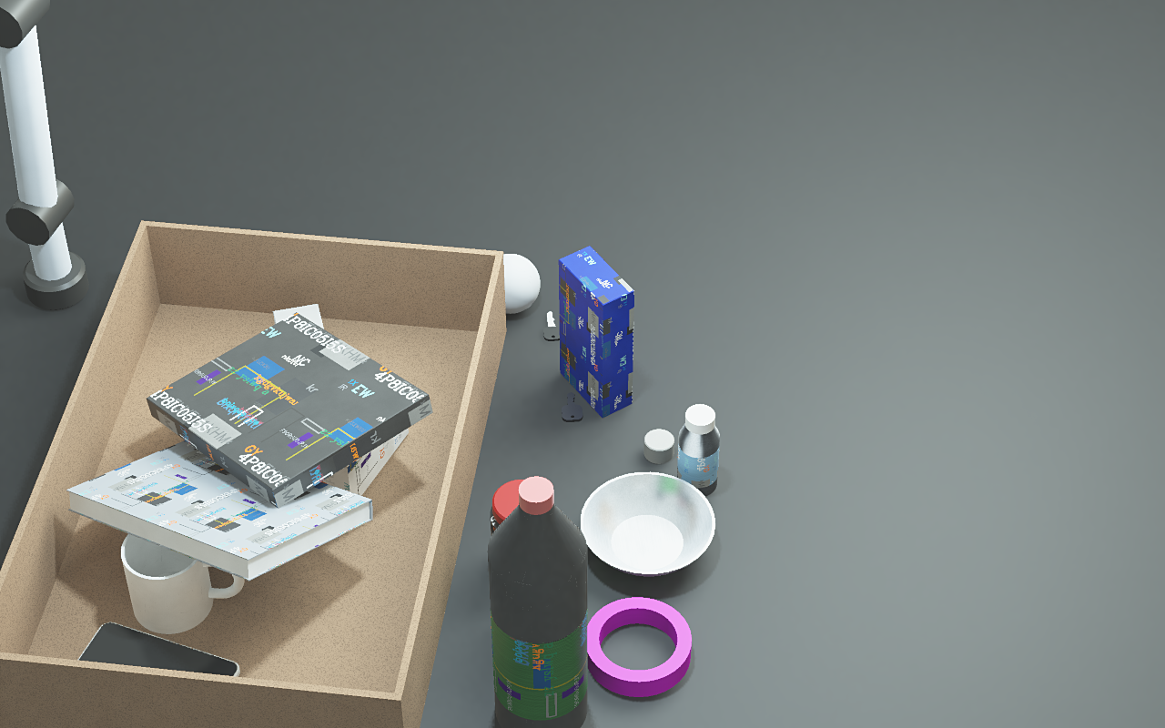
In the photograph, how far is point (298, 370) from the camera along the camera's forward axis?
2.328m

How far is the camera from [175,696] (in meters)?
2.059

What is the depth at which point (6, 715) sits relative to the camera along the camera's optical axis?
2116 mm

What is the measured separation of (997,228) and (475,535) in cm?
75.7

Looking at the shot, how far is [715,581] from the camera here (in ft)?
7.446

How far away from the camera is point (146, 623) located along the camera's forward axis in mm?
2219

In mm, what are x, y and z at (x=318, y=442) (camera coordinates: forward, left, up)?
(2223, 259, -77)

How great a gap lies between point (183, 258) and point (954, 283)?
866 millimetres

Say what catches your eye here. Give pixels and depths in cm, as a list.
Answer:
- book (215, 511): 217.8 cm

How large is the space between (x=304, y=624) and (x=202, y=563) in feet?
0.390

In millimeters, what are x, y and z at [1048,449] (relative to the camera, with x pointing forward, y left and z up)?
(2396, -492, -91)

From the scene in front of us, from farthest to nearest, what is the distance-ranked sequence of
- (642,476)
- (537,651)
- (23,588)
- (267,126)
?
(267,126) → (642,476) → (23,588) → (537,651)

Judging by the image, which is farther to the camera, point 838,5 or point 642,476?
point 838,5

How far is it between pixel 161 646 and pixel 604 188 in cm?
81.8

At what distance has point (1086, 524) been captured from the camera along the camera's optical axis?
2.322 metres

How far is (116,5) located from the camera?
2.959 metres

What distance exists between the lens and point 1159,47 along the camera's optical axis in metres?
2.890
